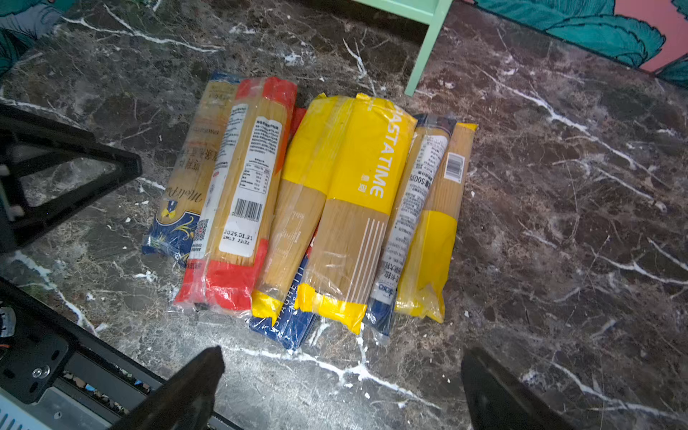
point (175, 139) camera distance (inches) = 14.4
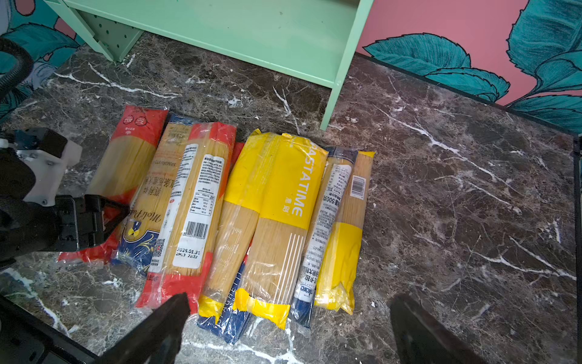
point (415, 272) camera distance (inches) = 13.8
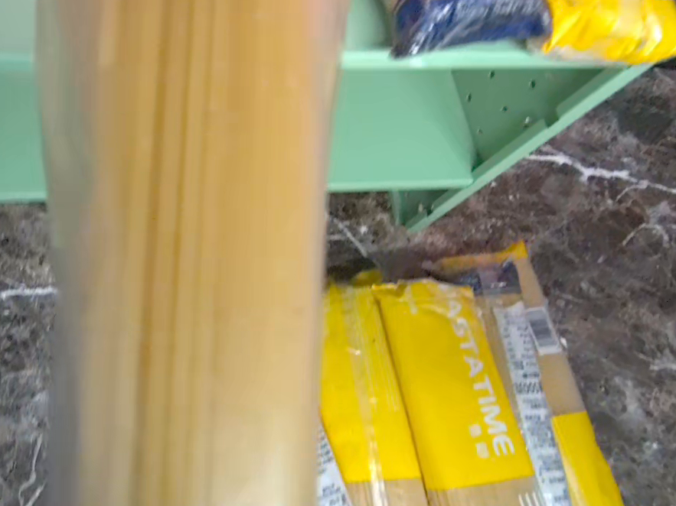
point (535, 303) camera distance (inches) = 21.9
